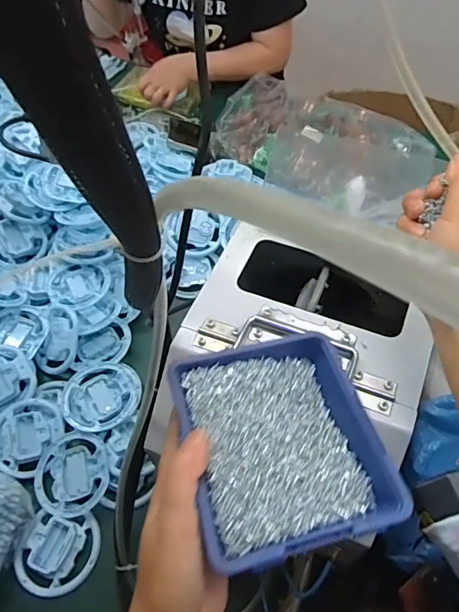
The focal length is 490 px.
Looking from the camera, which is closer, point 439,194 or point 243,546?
point 243,546

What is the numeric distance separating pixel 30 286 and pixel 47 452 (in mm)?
284

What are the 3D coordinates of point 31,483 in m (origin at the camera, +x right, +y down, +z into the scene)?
(-0.266, 0.238, 0.652)

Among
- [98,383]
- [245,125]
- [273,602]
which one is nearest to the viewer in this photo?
[273,602]

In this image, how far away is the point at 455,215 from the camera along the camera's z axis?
1.133 ft

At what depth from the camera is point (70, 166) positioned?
0.116 metres

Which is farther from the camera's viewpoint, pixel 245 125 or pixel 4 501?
pixel 245 125

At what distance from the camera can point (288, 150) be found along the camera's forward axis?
0.905 meters

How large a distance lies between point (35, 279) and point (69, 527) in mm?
401

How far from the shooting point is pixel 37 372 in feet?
2.432

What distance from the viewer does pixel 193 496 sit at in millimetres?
274

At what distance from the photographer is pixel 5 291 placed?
781 mm

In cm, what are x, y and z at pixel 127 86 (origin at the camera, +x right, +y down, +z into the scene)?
(-24.2, -52.2, 115.5)

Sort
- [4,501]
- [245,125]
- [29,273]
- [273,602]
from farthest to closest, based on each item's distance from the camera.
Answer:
[245,125]
[29,273]
[4,501]
[273,602]

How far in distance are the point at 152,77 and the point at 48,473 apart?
84.1cm

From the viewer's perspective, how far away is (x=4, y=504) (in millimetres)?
596

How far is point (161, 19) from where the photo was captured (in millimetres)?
1120

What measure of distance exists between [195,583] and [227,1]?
114.6cm

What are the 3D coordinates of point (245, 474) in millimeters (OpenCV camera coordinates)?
(10, 103, 296)

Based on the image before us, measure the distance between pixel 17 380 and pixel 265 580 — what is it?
1.407 ft

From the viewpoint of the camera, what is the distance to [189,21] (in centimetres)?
115.0

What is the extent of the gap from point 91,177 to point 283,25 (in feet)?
3.819

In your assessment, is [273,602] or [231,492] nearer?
[231,492]
